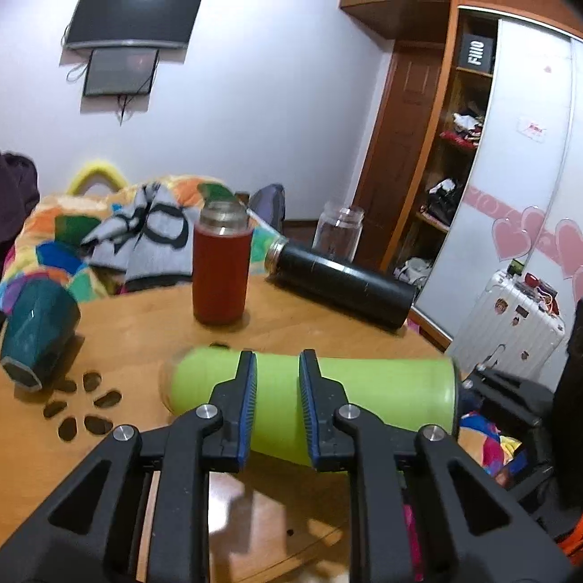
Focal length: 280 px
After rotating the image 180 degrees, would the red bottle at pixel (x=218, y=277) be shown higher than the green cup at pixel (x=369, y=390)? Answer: No.
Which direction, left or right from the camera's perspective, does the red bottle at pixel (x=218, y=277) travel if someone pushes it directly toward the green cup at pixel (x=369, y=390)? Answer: Right.
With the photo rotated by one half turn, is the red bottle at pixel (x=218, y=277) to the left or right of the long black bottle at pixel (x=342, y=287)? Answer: Right.
